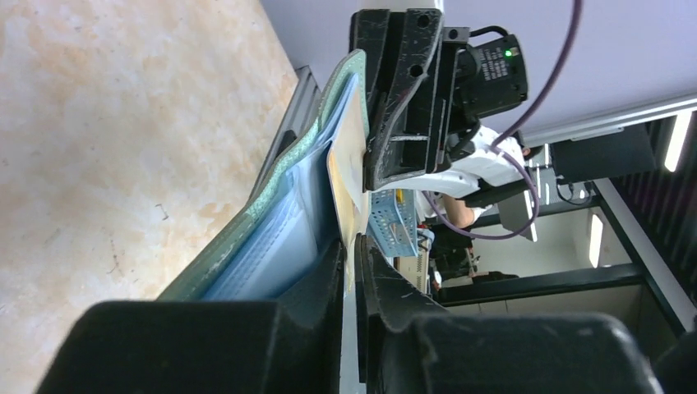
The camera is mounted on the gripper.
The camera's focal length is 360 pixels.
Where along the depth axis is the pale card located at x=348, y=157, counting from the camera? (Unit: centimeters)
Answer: 14.1 centimeters
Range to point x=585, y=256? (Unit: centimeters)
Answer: 428.8 centimeters
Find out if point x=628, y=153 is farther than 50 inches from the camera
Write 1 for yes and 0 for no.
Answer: 0
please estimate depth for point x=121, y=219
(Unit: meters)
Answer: 0.266 meters
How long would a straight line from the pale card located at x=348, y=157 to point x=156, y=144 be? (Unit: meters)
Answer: 0.246 meters
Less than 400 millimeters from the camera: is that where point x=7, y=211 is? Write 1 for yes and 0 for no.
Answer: 1
